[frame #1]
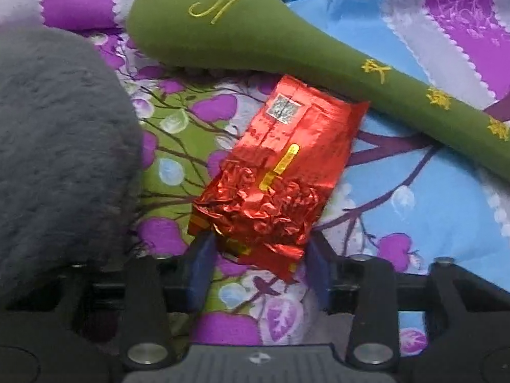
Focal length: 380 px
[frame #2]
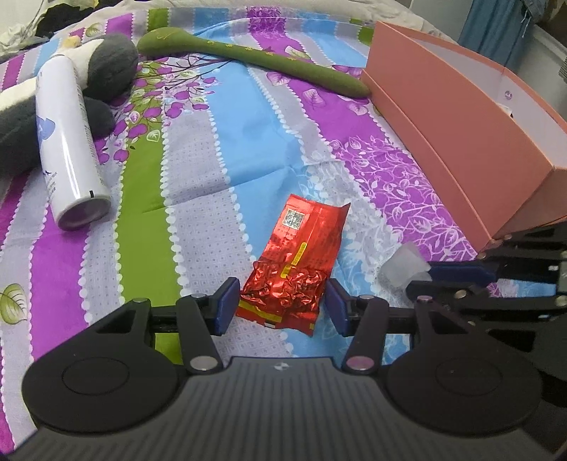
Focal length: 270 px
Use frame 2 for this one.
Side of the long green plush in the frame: left.
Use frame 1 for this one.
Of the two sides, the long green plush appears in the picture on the right.
